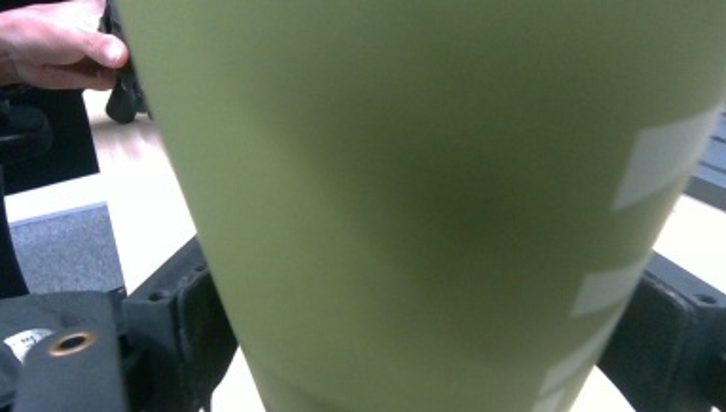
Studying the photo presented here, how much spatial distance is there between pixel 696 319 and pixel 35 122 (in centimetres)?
46.2

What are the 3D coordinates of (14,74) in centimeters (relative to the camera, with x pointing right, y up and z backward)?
(-26.5, 9.9, -31.6)

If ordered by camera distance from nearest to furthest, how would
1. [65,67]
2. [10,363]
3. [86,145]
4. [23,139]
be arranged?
[10,363]
[65,67]
[23,139]
[86,145]

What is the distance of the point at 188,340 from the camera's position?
68 millimetres

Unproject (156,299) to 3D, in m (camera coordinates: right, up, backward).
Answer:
(-0.033, -0.015, -0.067)

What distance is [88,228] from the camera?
3.824ft

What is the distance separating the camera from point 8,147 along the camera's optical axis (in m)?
0.341

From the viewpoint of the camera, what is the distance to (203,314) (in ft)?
0.238

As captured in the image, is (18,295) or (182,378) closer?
(182,378)

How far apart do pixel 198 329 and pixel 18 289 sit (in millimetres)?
452

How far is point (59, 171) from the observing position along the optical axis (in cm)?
119.6

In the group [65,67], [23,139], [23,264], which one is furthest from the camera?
[23,264]

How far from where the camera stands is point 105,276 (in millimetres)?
1020

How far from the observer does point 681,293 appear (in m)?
0.066

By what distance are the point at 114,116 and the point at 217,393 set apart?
29.2 centimetres

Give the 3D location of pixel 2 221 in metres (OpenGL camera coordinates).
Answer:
(-0.324, -0.014, -0.371)

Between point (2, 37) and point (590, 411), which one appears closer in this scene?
point (590, 411)

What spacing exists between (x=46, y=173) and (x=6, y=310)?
1156 mm

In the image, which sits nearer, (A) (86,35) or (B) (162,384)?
(B) (162,384)

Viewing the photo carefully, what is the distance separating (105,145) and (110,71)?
0.191 ft

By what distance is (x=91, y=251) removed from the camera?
1091mm

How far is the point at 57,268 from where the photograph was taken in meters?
1.050

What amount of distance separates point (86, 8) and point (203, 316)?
1.025ft
